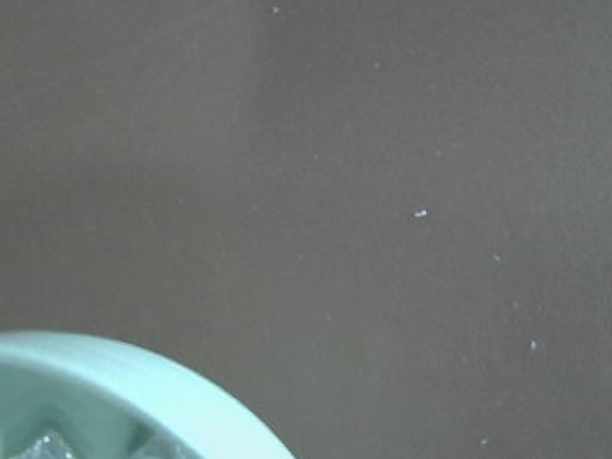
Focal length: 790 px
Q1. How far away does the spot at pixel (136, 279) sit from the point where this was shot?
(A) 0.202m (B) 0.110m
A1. (A) 0.202m

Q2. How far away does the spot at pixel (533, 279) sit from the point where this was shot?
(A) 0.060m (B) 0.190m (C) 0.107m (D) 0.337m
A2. (B) 0.190m

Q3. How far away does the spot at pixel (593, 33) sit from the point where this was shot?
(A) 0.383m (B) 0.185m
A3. (B) 0.185m

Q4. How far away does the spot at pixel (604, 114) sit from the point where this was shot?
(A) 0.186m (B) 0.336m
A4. (A) 0.186m

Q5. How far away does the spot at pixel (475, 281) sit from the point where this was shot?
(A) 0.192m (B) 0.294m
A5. (A) 0.192m

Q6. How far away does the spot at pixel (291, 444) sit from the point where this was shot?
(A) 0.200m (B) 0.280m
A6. (A) 0.200m

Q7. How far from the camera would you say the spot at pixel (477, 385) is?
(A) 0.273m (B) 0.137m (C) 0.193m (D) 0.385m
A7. (C) 0.193m

